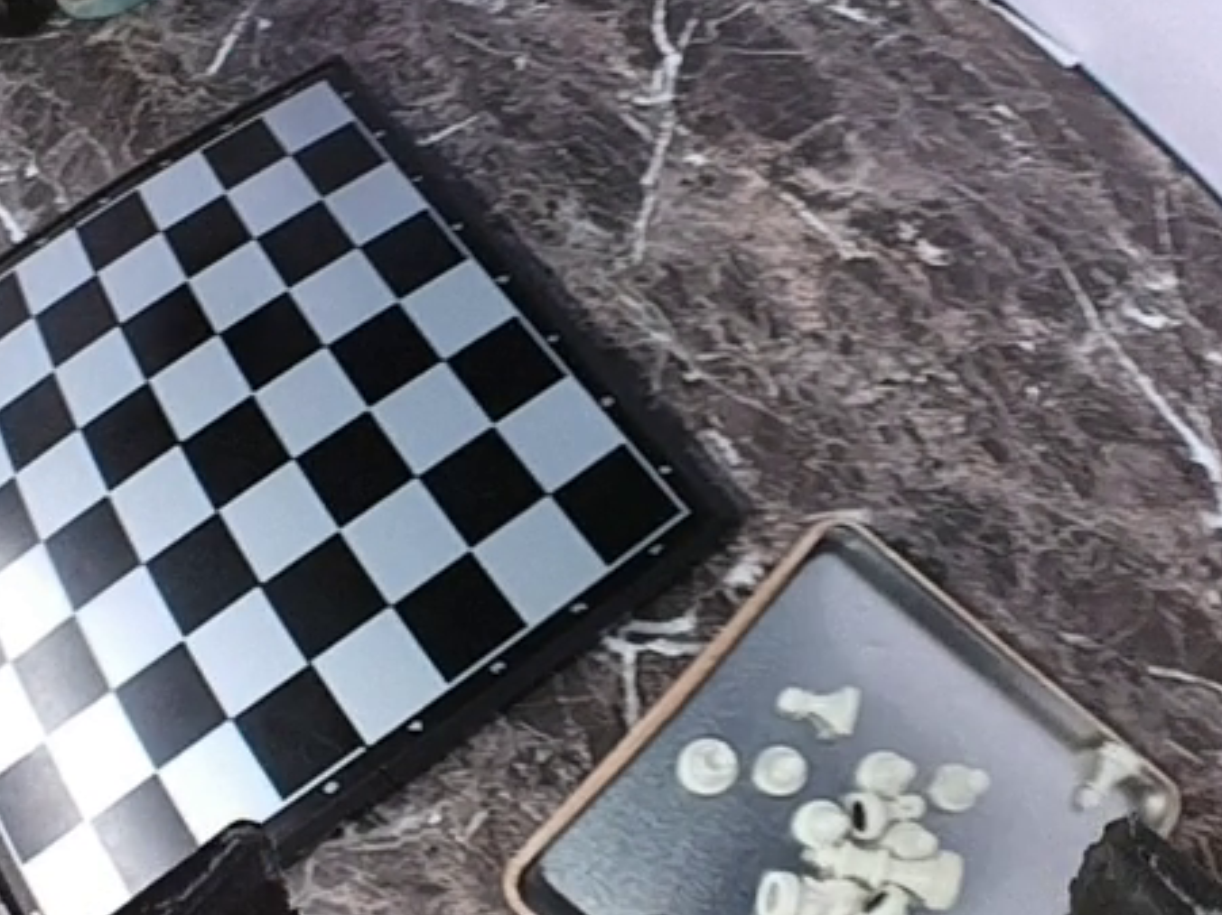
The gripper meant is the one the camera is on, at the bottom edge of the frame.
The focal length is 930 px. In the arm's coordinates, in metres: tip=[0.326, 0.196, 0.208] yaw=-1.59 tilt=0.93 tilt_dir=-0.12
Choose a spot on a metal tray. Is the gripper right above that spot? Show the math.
Metal tray: pixel (635, 851)
Spot straight below the gripper: (604, 873)
Error right in the picture ≈ 0.010 m
Error up in the picture ≈ 0.007 m
Picture right, in the arm's axes = (cos(yaw), sin(yaw)) = (cos(-1.59), sin(-1.59)) = (-0.019, -1.000)
Picture up, in the arm's axes = (-sin(yaw), cos(yaw)) = (1.000, -0.019)
Move = error right * picture right + error up * picture up = 0.010 * (-0.019, -1.000) + 0.007 * (1.000, -0.019) = (0.007, -0.010) m
New position = tip + move = (0.326, 0.196) + (0.007, -0.010) = (0.333, 0.186) m
Length of the move = sqrt(0.007^2 + (-0.010)^2) = 0.012 m
Lined up (within 0.02 m)? 0.012 < 0.02, so yes
